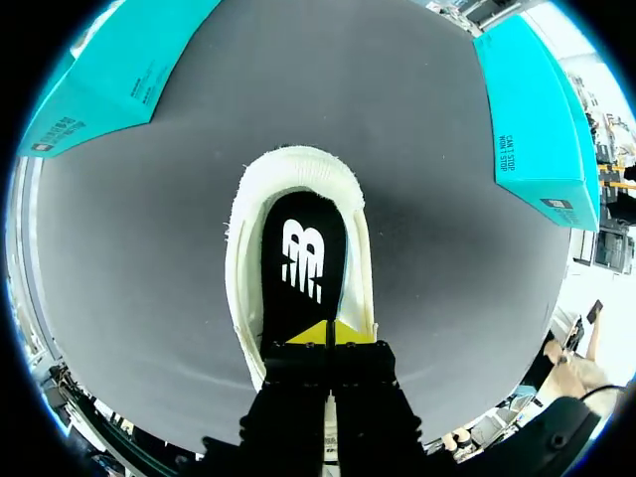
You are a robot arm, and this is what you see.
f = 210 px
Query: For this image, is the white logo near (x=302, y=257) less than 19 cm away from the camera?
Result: yes
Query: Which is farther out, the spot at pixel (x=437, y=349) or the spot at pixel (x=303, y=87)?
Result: The spot at pixel (x=437, y=349), by depth.
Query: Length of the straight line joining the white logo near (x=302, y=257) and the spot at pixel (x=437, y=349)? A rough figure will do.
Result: approx 24 cm
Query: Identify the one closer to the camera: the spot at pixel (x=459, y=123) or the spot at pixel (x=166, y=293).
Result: Going with the spot at pixel (x=166, y=293).
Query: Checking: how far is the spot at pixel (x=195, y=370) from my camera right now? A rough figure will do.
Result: Approximately 18 cm.
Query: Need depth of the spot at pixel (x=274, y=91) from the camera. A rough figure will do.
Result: Roughly 15 cm.
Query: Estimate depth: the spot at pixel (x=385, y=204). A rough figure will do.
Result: Approximately 19 cm.
